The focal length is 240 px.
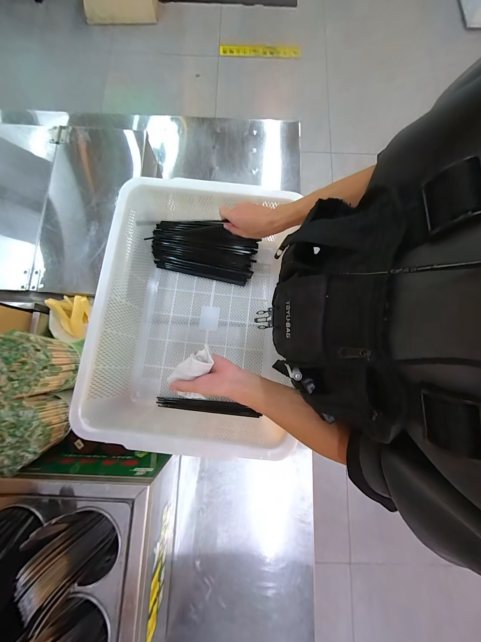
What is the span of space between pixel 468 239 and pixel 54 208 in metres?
0.758

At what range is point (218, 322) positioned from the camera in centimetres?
63.9

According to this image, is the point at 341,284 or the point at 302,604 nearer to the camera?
the point at 341,284

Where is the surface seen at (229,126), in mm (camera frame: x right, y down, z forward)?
(-34, -582, 732)

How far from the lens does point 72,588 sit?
34.9cm

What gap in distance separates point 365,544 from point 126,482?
1.424 m

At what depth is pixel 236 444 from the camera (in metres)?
0.441

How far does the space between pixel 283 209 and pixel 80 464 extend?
622 mm

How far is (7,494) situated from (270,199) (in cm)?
69.8

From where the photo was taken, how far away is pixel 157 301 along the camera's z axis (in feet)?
2.111

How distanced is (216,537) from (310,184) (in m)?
1.882

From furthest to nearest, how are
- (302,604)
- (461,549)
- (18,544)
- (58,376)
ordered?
1. (302,604)
2. (58,376)
3. (18,544)
4. (461,549)

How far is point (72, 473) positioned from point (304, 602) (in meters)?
0.559

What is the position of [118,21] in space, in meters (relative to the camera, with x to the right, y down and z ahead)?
(-0.866, -2.133, 1.743)

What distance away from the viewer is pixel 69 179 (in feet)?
1.923

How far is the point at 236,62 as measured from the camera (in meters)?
1.729

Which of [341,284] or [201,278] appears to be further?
[201,278]

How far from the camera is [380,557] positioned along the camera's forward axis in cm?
119.1

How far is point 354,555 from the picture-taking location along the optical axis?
3.861 ft

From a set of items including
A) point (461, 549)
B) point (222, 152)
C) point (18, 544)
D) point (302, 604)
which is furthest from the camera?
point (222, 152)

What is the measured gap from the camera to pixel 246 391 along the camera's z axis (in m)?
0.431

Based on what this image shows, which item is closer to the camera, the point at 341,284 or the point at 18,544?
the point at 341,284

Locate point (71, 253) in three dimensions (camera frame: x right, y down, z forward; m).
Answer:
(-0.391, -0.155, 0.566)
